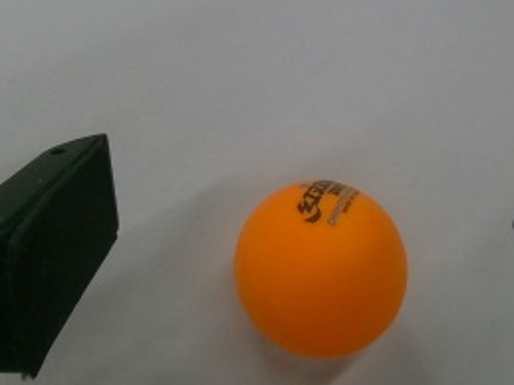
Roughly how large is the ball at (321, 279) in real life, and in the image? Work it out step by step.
Physical span: about 3.8 cm
Endpoints: (321, 181), (321, 358)
Span in the image = 358 - 181 = 177 px
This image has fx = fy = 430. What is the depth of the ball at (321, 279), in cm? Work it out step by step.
Distance = focal length * physical span / span in the image = 430 * 3.8 / 177 = 9.2 cm
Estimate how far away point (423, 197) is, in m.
0.14
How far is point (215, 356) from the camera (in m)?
0.11
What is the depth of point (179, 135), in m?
0.14
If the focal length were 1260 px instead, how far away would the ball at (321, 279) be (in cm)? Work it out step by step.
Distance = focal length * physical span / span in the image = 1260 * 3.8 / 177 = 27.1 cm
